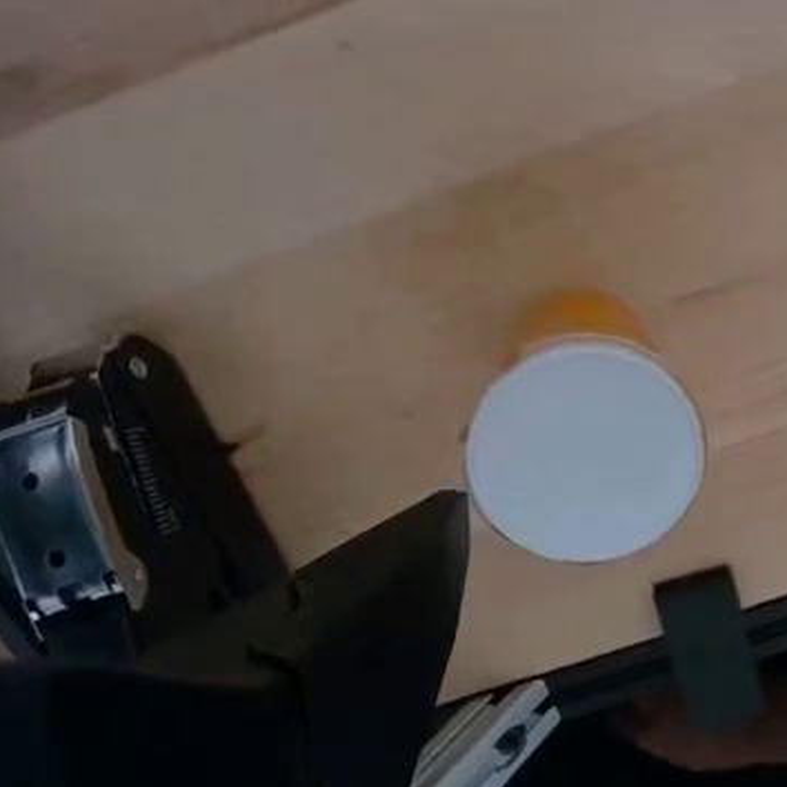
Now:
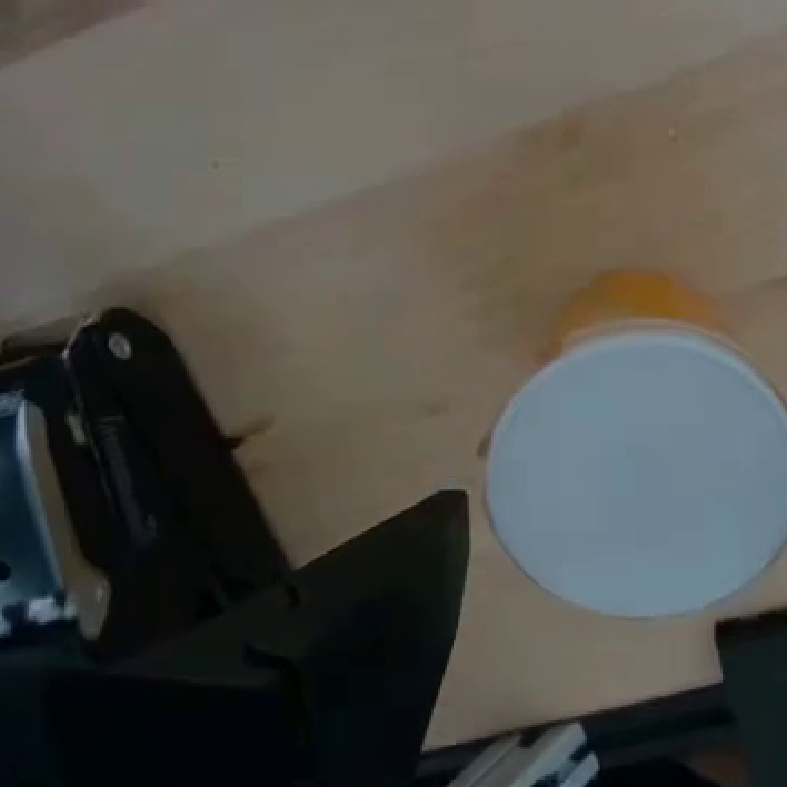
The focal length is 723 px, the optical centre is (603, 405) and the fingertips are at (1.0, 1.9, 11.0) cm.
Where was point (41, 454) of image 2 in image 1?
[87, 460]
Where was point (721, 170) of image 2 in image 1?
[642, 207]
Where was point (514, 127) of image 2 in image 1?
[468, 176]
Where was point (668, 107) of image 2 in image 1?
[598, 158]
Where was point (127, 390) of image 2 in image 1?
[148, 405]
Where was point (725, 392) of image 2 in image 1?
[642, 387]
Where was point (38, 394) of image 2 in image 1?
[79, 410]
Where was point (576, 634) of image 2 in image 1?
[536, 600]
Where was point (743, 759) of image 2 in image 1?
[682, 703]
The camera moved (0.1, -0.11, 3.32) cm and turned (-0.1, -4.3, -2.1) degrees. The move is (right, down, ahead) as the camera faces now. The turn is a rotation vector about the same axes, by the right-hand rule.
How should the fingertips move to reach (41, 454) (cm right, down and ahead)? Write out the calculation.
Match in image 1: (87, 460)
Lens distortion: small
Corrected for the turn = (87, 460) rotated by (0.1, 4.3, 2.1) degrees = (163, 439)
Disparity in x = 163 - 41 = 122 px
Pixels from centre = 163 - 603 = -440 px
Depth = (focal length × move right - pixels from centre × move ahead) / disparity = (723 × 0.1 - (-440) × 3.32) / 122 = (72.3 - (-1460.8)) / 122 = 1533.1 / 122 = 12.6 cm
Right of the camera ≈ -10.0 cm
Down from the camera ≈ 0.9 cm
From the fingertips = (right, down, depth) - fingertips = (-10.0, 0.9, 12.6) - (1.0, 1.9, 11.0) = (-11.0, -1.0, 1.6) cm
Would closing now pinch that exact spot? no
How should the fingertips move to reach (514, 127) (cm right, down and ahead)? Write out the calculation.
Match in image 1: (468, 176)
Lens distortion: small
Corrected for the turn = (468, 176) rotated by (0.1, 4.3, 2.1) degrees = (532, 173)
Disparity in y = 173 - 127 = 46 px
Pixels from centre = 173 - 405 = -232 px
Depth = (focal length × move down - pixels from centre × move ahead) / disparity = (723 × (-0.11) - (-232) × 3.32) / 46 = (-79.53 - (-770.24)) / 46 = 690.71 / 46 = 15.0 cm
Right of the camera = (x - centre x) × depth / focal length = (514 - 603) × 15.0 / 723 = -1.8 cm
Down from the camera = (y - centre y) × depth / focal length = (127 - 405) × 15.0 / 723 = -5.8 cm
From the fingertips = (right, down, depth) - fingertips = (-1.8, -5.8, 15.0) - (1.0, 1.9, 11.0) = (-2.8, -7.7, 4.0) cm
Would closing now pinch that exact spot? no
